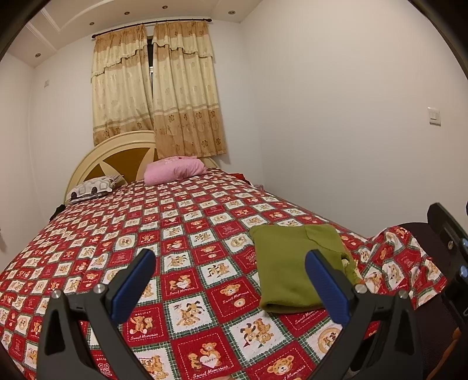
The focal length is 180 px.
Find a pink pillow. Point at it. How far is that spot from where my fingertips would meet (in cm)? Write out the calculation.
Where the fingertips would meet: pixel (227, 245), depth ≈ 13.1 cm
Pink pillow: pixel (175, 171), depth ≈ 143.0 cm
Forward = object depth - fingertip depth = 143.0 - 13.1 = 129.9 cm
Right of the fingertips ≈ -43.1 cm
Down from the fingertips ≈ -26.5 cm
Total distance = √(forward² + right² + down²) = √(129.9² + (-43.1)² + (-26.5)²) = 139.4 cm
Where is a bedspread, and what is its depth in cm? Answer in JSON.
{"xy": [164, 234], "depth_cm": 60.9}
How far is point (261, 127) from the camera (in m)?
2.082
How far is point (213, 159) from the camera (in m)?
2.091
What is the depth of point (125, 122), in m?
1.585
